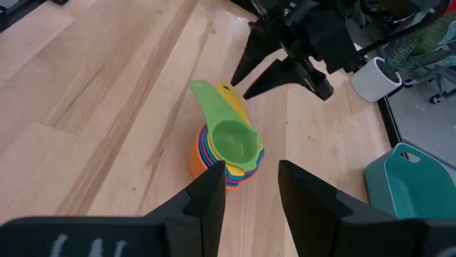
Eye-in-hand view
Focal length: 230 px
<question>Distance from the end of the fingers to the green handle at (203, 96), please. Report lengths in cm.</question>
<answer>about 18.0 cm</answer>
